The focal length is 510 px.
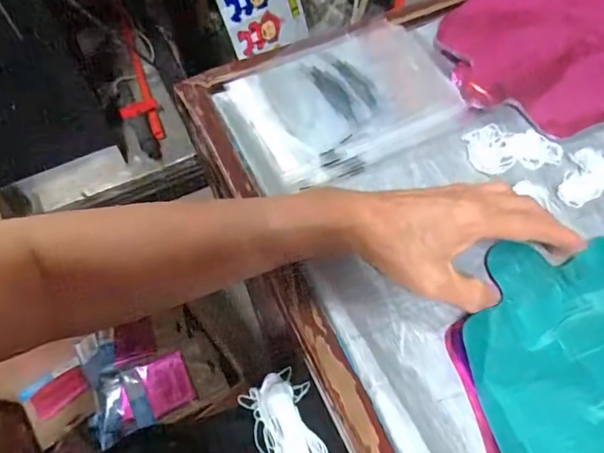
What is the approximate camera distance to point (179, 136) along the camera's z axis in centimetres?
126.5

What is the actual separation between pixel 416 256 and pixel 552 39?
0.324m

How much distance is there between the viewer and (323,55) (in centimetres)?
50.4

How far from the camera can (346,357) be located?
34.4 cm

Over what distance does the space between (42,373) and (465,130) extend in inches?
32.23

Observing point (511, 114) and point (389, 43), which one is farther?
point (389, 43)

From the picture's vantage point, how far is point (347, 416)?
31.9cm

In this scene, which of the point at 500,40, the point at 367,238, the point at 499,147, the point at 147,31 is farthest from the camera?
the point at 147,31

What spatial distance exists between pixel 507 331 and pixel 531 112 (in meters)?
0.221

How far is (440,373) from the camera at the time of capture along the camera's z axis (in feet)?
1.139

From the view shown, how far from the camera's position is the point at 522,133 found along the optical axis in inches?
17.69

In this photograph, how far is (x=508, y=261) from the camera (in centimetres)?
38.1

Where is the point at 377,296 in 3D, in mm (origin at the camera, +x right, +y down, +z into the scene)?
(55, 52, 374)

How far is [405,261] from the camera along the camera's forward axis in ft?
1.102

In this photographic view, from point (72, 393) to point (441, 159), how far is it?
0.731m

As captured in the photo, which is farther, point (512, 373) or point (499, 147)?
point (499, 147)

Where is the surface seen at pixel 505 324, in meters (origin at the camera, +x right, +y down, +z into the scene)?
(0.145, 0.070, 0.361)

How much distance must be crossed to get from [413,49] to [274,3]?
2.181 ft

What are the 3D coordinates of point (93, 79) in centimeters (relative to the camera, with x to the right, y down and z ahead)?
(-51.1, -36.1, 125.1)

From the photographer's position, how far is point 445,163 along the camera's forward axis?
44.4 centimetres

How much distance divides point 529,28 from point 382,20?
0.146 m

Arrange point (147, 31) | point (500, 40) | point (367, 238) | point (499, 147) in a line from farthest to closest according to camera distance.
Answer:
point (147, 31) → point (500, 40) → point (499, 147) → point (367, 238)

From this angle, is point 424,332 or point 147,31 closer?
point 424,332
